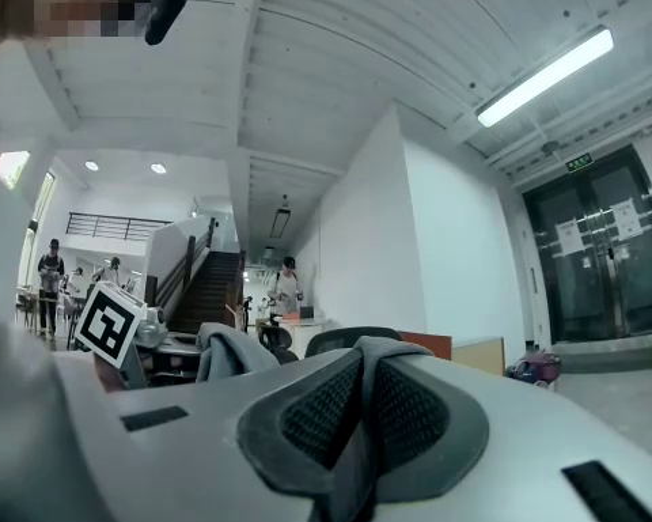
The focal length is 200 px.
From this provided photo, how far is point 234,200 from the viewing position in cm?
297.1

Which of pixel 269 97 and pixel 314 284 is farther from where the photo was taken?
pixel 314 284

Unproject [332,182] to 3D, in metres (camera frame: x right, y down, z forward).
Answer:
(0.065, -1.120, 2.830)

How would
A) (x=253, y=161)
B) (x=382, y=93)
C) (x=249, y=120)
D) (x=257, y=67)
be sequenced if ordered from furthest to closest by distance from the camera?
(x=253, y=161) > (x=249, y=120) > (x=382, y=93) > (x=257, y=67)

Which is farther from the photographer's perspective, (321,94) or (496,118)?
(321,94)

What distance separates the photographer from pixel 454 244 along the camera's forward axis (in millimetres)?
1287

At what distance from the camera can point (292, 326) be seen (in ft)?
7.12

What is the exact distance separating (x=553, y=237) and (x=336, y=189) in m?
3.26

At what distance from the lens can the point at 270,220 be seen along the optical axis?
13.882ft

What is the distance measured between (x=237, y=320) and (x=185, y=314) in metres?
1.78

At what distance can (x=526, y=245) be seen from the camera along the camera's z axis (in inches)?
80.32

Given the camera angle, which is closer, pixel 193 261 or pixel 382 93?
pixel 382 93

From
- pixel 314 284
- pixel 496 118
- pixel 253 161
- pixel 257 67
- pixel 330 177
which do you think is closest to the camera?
pixel 496 118

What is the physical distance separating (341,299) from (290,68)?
2221mm

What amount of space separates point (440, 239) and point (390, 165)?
72.9cm

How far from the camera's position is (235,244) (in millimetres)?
8245

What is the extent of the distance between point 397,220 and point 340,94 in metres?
1.24

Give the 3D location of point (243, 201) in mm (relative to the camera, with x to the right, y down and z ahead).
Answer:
(-1278, -883, 3051)

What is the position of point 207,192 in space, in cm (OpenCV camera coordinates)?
(-480.3, -262.0, 760.0)

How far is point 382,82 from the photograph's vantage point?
4.259ft

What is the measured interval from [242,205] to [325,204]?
1.33m

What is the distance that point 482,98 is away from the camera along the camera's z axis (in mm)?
1195

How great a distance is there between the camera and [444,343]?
900 millimetres
